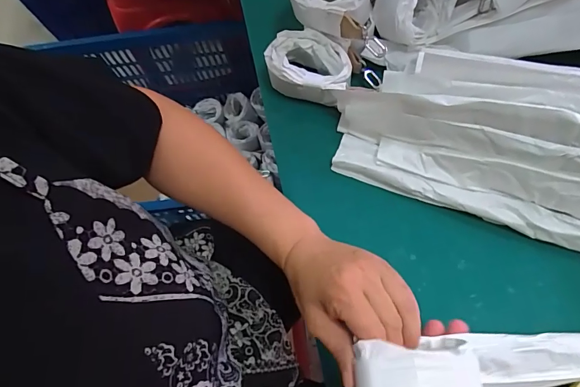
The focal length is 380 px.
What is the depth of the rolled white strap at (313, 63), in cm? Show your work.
Opposite edges: (266, 67), (352, 67)
Physical span: about 10.7 cm
Apparent span = 352 - 266 = 86 px
Depth = focal length * physical span / apparent span = 380 * 10.7 / 86 = 47.3 cm
